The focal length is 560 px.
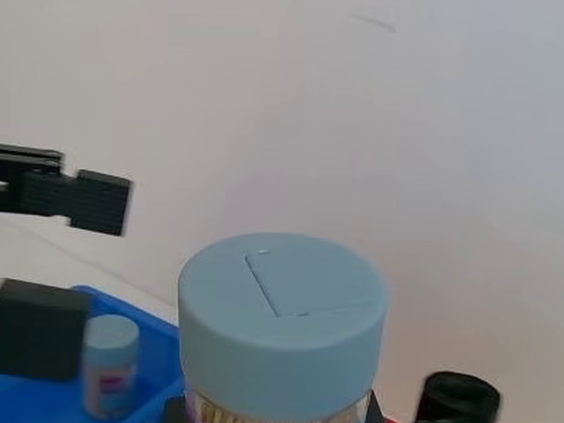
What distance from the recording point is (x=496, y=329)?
470 millimetres

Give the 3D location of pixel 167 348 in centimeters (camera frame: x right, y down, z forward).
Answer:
(-10.5, 12.5, 50.3)

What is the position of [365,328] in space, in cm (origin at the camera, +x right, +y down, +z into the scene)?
(1.6, 2.3, 10.8)

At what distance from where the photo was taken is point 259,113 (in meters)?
0.53

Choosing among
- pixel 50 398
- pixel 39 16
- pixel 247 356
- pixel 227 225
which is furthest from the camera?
pixel 39 16

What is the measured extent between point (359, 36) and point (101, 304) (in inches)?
13.22

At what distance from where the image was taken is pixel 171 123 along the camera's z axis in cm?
58.5

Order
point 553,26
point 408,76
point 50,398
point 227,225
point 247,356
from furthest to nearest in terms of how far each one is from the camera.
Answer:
point 227,225 > point 50,398 > point 408,76 > point 553,26 > point 247,356

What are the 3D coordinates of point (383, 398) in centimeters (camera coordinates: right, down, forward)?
(10.1, 18.6, 55.2)

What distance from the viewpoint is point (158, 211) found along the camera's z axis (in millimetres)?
633

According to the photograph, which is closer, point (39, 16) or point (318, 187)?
point (318, 187)

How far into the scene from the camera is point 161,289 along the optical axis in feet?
2.19

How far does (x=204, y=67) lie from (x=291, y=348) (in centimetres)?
47.9

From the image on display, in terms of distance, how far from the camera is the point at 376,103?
1.538 feet

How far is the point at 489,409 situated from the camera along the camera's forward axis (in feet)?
1.05

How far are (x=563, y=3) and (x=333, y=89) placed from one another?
17.7cm

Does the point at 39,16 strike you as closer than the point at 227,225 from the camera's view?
No

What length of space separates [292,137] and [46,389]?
1.071ft

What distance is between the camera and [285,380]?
0.10 metres

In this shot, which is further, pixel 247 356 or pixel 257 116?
pixel 257 116

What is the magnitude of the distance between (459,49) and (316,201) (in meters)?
0.18

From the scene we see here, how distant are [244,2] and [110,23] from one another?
6.66 inches

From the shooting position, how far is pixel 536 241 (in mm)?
434
